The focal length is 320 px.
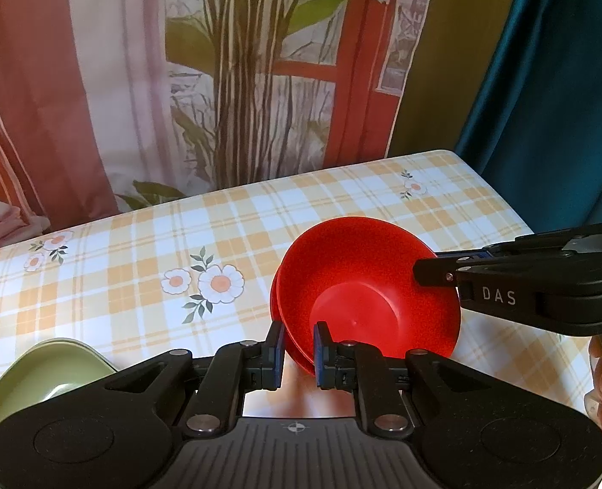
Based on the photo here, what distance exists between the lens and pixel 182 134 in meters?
0.32

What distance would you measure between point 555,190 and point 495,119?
0.672 ft

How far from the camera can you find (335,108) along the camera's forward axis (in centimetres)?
35.1

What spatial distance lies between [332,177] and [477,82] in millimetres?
357

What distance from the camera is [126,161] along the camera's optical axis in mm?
314

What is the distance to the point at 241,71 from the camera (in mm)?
284

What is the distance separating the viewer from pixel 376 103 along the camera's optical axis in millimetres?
363

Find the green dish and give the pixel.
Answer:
(34, 375)

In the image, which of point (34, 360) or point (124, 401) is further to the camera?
point (34, 360)

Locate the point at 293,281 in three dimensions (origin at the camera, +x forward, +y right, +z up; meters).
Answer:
(0.193, -0.005, -0.022)

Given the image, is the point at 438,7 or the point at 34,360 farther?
the point at 438,7

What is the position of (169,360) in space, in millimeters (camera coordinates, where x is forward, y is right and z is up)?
(83, -38, -34)

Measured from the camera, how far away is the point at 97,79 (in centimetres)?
23.0

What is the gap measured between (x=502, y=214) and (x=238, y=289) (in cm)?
32.7

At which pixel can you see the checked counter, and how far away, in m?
(132, 264), 0.246 m

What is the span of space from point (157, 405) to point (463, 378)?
79 millimetres

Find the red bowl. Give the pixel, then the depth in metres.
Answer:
[367,288], 0.219 metres

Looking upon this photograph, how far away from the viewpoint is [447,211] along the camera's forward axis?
33.4cm

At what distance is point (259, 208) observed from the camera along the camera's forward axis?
30.6 centimetres

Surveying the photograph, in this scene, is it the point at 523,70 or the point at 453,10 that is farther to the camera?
the point at 523,70
